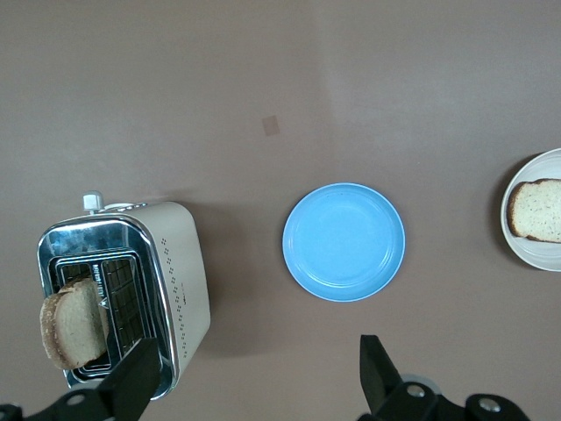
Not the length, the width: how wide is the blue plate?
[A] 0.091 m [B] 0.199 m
[B] 0.199 m

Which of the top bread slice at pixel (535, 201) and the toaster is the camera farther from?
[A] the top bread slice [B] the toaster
[A] the top bread slice

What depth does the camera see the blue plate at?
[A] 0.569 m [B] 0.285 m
[A] 0.569 m

